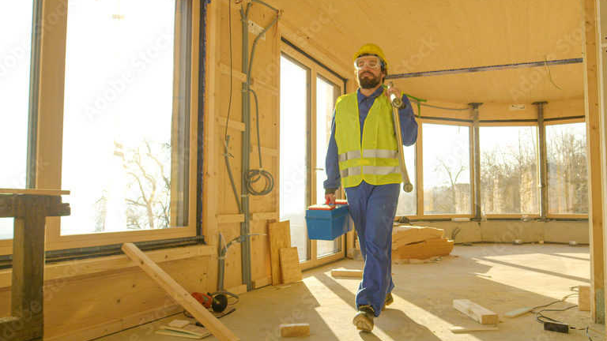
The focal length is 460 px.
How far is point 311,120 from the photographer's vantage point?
247 inches

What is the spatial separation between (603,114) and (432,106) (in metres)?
7.82

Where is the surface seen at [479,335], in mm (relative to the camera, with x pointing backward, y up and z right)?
(-2946, -1092, 1160)

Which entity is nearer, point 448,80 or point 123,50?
point 123,50

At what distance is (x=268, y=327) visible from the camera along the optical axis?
10.6 ft

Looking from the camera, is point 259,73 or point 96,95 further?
point 259,73

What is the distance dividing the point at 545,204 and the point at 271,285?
7607 mm

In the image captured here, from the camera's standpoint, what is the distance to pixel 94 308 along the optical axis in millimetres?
3066

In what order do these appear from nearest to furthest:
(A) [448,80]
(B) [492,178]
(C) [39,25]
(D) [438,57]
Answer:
(C) [39,25] < (D) [438,57] < (A) [448,80] < (B) [492,178]

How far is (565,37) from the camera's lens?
6.32m

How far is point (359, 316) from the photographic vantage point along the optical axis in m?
3.01

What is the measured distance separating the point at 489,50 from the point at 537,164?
4393 millimetres

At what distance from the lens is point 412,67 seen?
25.8 ft

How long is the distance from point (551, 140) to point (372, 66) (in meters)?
8.43

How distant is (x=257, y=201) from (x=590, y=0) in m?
3.49

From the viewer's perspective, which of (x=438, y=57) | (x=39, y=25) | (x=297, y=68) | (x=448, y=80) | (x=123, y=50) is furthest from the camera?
(x=448, y=80)

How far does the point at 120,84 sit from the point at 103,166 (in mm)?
617

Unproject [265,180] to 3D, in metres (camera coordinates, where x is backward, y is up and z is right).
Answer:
(-4.89, -0.10, -0.39)

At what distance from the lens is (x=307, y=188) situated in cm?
622

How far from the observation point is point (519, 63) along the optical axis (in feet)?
24.8

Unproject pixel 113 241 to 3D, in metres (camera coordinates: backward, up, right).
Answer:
(-3.27, -0.49, -1.30)

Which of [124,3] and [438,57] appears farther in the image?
[438,57]

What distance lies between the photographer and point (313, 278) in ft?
17.5
